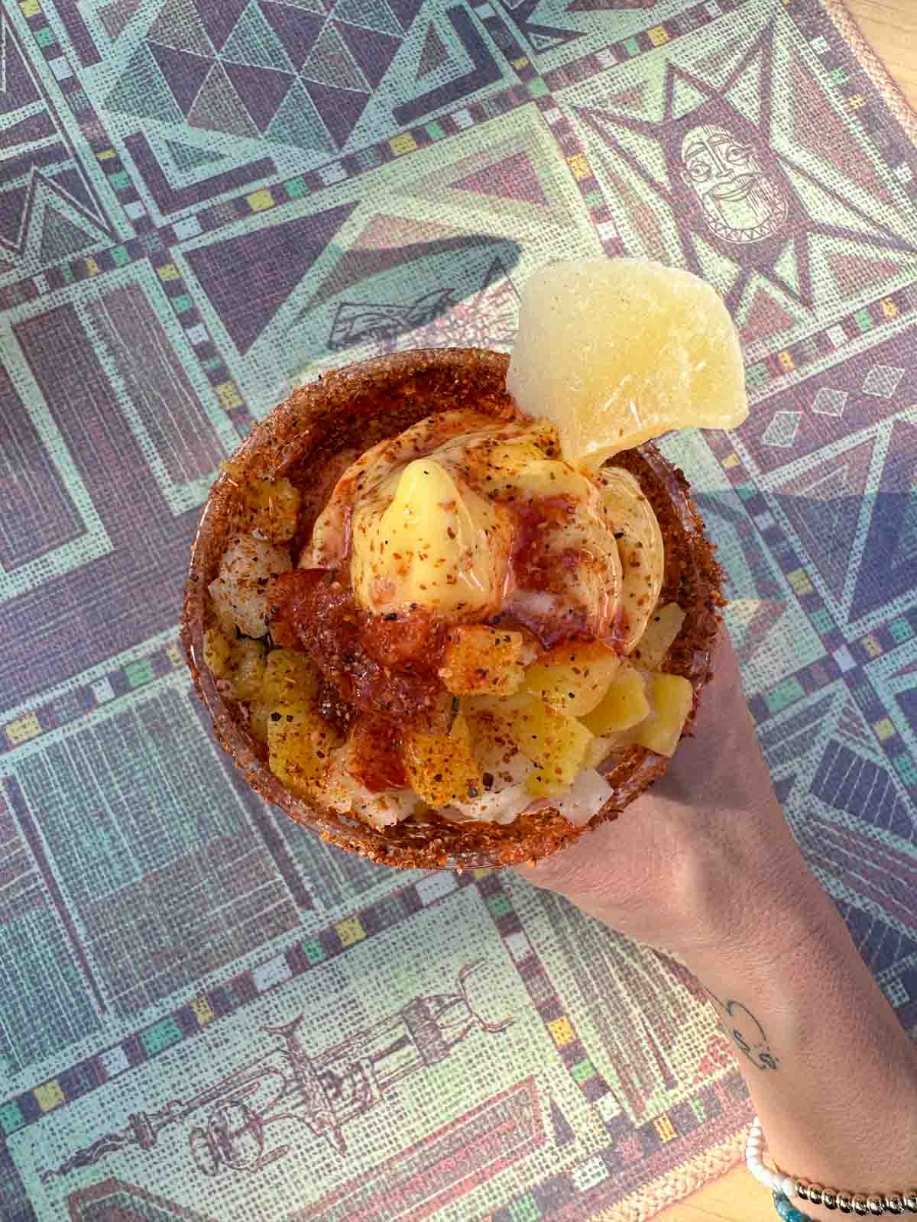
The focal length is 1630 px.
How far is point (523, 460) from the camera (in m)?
0.273
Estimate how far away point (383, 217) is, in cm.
43.0
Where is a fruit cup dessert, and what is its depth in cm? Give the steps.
Location: (471, 577)
Endpoints: (295, 816), (696, 279)
Span in pixels = sqrt((696 - 295)^2 + (816 - 279)^2) = 670 px
Physical span ≈ 11.5 cm
Distance = focal length * physical span / span in pixels = 1630 * 11.5 / 670 = 28.0 cm
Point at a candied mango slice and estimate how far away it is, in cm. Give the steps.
Location: (623, 354)
Endpoints: (513, 345), (741, 370)
Span in pixels = sqrt((741 - 513)^2 + (370 - 345)^2) = 229 px
Physical span ≈ 3.8 cm
Distance = focal length * physical span / span in pixels = 1630 * 3.8 / 229 = 27.0 cm
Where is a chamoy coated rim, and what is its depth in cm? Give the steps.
Location: (313, 470)
Endpoints: (299, 389), (592, 825)
Span in pixels = sqrt((592 - 299)^2 + (825 - 389)^2) = 525 px
Physical span ≈ 9.8 cm
Distance = focal length * physical span / span in pixels = 1630 * 9.8 / 525 = 30.4 cm
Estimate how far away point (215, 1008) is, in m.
0.400
